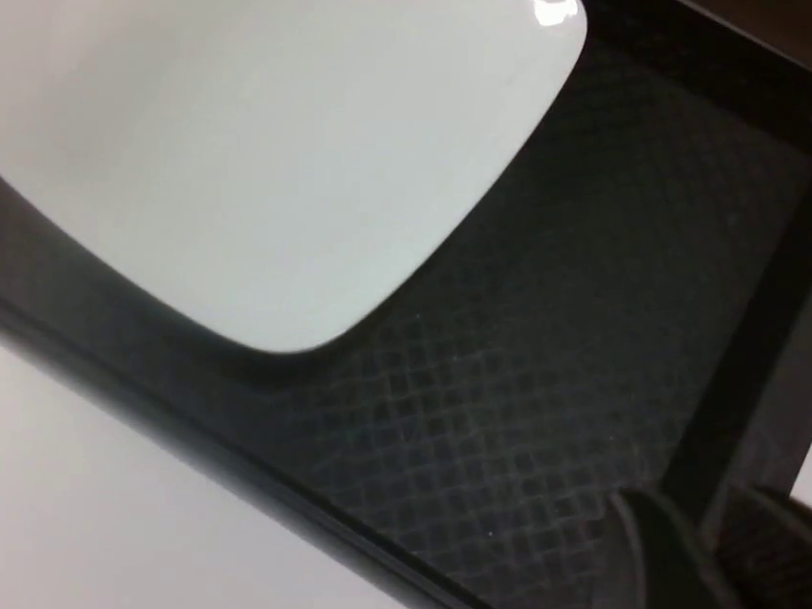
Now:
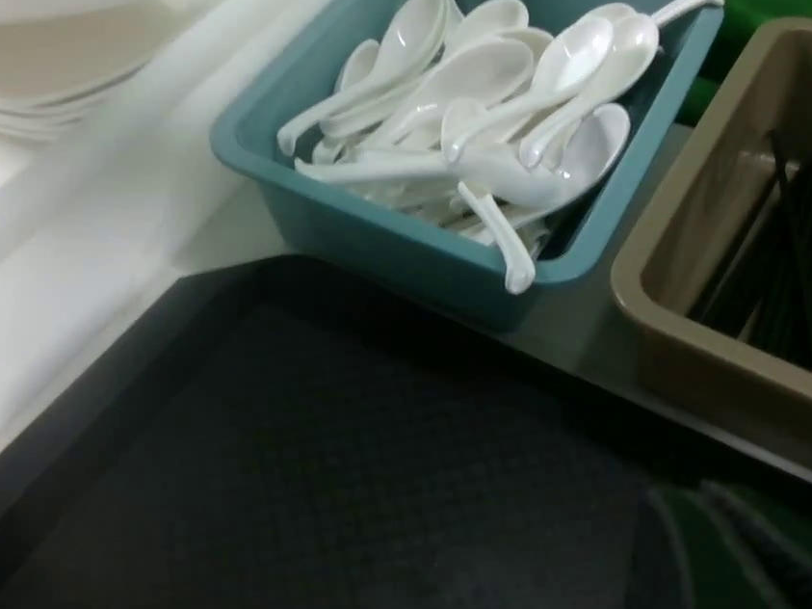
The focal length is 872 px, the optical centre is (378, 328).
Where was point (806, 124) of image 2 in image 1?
out of view
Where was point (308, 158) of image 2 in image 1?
out of view
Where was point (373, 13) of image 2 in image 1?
out of view
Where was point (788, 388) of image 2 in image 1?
out of view
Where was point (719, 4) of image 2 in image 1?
out of view
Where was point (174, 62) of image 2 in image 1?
out of view
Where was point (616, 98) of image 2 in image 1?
out of view
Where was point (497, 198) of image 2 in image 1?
out of view
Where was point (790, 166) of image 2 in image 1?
out of view
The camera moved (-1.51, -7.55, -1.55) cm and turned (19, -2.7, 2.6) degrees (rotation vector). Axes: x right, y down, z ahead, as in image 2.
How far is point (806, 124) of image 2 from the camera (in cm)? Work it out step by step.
Match in image 1: out of view, so can't triangulate
Depth ≈ 58.9 cm
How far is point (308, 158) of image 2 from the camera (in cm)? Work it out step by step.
Match in image 1: out of view, so can't triangulate
Depth ≈ 53.0 cm
